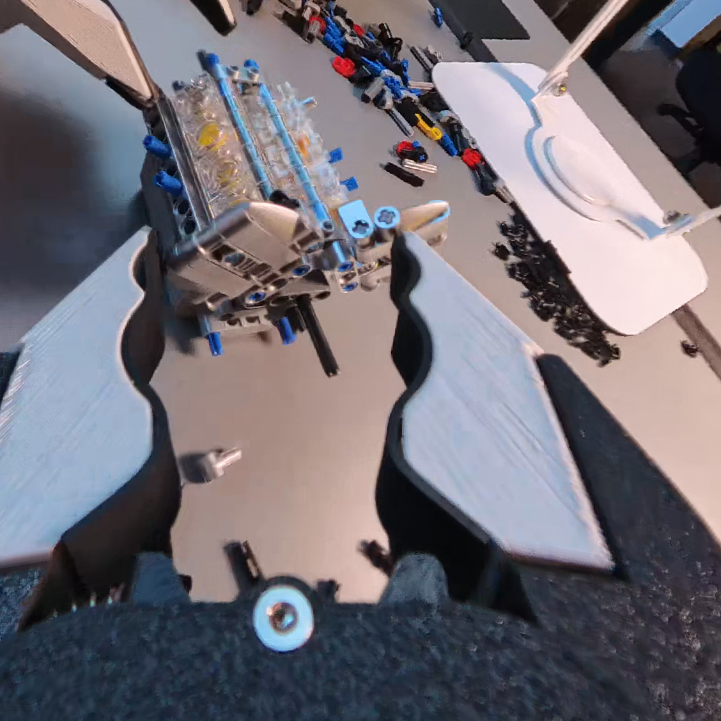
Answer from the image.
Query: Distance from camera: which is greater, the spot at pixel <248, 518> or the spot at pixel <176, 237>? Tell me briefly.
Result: The spot at pixel <248, 518> is further.
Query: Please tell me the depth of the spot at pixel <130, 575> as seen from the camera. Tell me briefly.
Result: It's 71 millimeters away.
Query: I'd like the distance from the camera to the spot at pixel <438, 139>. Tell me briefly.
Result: The spot at pixel <438, 139> sits about 323 millimeters away.
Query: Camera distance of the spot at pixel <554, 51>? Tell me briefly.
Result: 484 millimeters.
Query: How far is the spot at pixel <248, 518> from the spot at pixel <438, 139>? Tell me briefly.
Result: approx 257 millimeters
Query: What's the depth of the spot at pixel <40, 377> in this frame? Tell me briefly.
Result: About 80 millimeters.
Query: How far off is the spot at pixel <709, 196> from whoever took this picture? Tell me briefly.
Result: Looks like 2544 millimeters.
